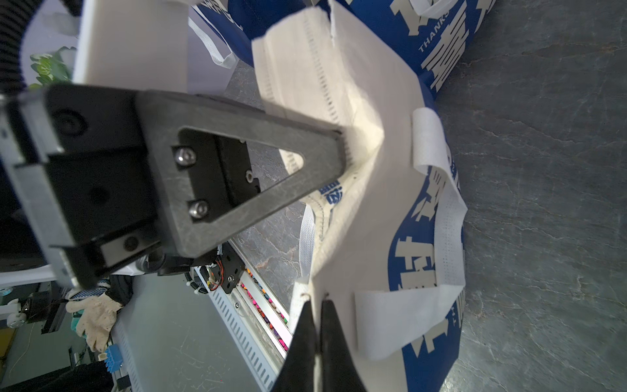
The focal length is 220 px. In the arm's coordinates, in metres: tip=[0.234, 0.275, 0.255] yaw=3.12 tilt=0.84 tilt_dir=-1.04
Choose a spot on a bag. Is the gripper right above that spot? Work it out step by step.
Bag: pixel (331, 76)
Going straight down, the gripper lands at: (406, 268)
Gap right in the picture ≈ 0.019 m (as if seen from straight overhead; perspective puts the point's pixel left of the landing spot)
Gap up in the picture ≈ 0.087 m
Picture right, in the arm's axes = (cos(yaw), sin(yaw)) = (cos(3.12), sin(3.12)) = (-1.000, 0.022)
Picture up, in the arm's axes = (-sin(yaw), cos(yaw)) = (-0.022, -1.000)
Move = gap right · picture right + gap up · picture up = 0.019 · (-1.000, 0.022) + 0.087 · (-0.022, -1.000) = (-0.021, -0.087) m
Goal = tip + move = (0.234, 0.275) + (-0.021, -0.087) = (0.213, 0.188) m
Length of the move = √((-0.021)² + (-0.087)²) = 0.089 m
Lined up (within 0.02 m)? 0.089 ≥ 0.02, so no
